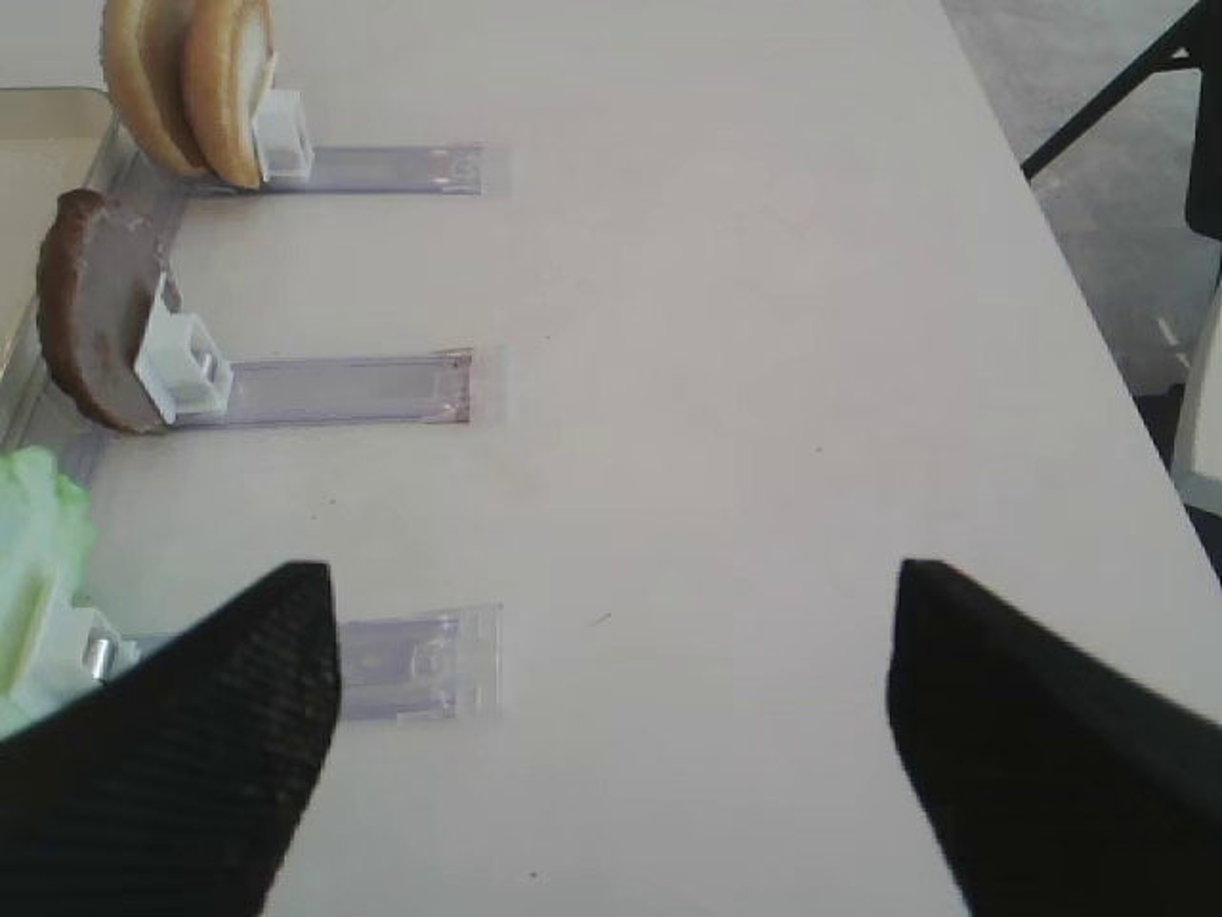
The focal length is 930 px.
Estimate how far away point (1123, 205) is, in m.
1.619
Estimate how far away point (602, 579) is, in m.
0.310
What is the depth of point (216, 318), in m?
0.365
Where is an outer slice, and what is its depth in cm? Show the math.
Location: (231, 29)
Opposite edges: (183, 87), (255, 94)
Span in pixels = √((255 − 183)² + (94 − 87)²) = 72 px
Physical span ≈ 2.8 cm
Distance from the camera = focal length × physical span / span in pixels = 930 × 2.8 / 72 = 36.2 cm
